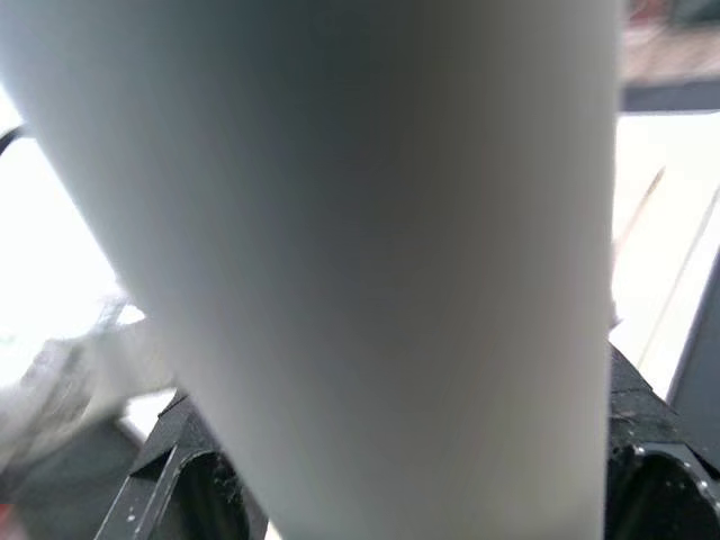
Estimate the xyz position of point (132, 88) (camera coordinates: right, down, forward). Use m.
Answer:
(-0.020, -0.016, 0.039)

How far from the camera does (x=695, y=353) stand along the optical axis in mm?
249

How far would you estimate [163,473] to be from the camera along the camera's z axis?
6.1 cm

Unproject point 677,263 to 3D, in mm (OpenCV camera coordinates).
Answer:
(215, -2, 306)

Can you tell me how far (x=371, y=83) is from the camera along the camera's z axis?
3.8 cm

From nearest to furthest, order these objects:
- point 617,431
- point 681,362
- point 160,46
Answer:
1. point 160,46
2. point 617,431
3. point 681,362

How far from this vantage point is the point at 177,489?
0.199 ft

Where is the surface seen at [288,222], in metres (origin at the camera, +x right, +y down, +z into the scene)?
(-0.007, -0.004, 0.042)

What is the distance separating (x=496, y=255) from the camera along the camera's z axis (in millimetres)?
45

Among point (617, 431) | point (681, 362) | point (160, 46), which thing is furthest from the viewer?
point (681, 362)

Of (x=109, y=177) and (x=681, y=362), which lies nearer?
(x=109, y=177)

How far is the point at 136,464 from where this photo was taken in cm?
6.5

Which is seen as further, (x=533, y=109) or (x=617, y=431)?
(x=617, y=431)

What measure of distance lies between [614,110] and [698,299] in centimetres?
29.5

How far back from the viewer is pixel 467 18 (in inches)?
1.42

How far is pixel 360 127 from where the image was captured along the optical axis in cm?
3.9

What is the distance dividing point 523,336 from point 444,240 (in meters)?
0.01

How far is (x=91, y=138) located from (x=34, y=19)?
0.01m

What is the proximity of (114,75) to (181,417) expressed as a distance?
5.0 centimetres

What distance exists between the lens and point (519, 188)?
4.3 cm

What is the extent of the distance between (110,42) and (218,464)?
0.05 metres
